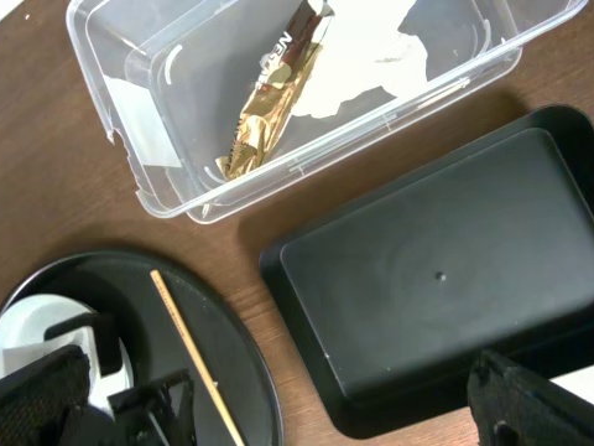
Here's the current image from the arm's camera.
- distance point x=92, y=65 to point x=484, y=201 (cm): 33.4
- distance point x=107, y=268 to point x=40, y=383 (cm): 37.5
- distance point x=34, y=87 to point x=360, y=243 (cm): 39.3
- point x=34, y=87 vs point x=40, y=383 depth delta (cm): 35.3
- distance camera to point x=360, y=243 (cm): 36.5
